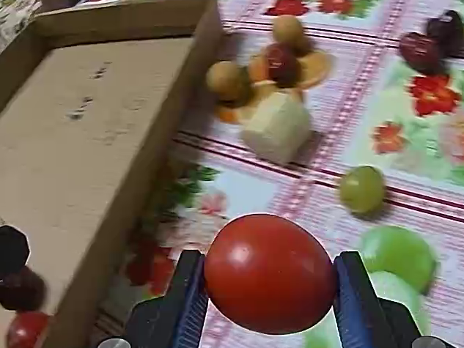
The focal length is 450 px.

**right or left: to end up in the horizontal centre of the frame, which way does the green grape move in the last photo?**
left

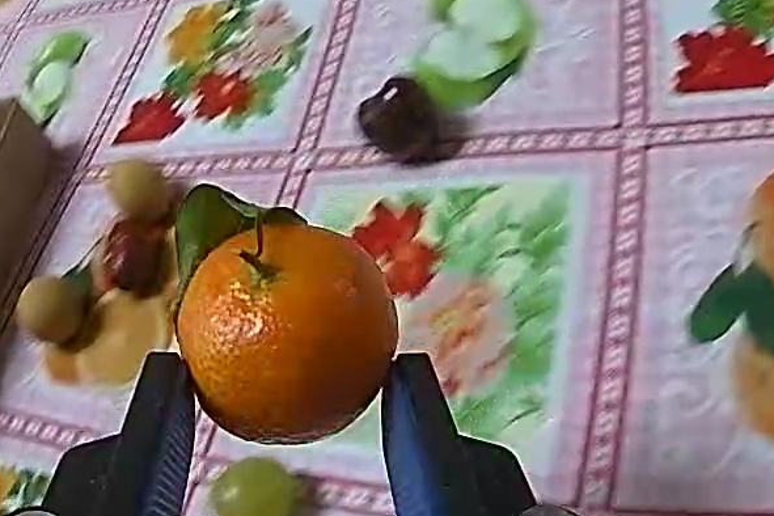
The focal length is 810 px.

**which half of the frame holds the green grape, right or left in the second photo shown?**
left

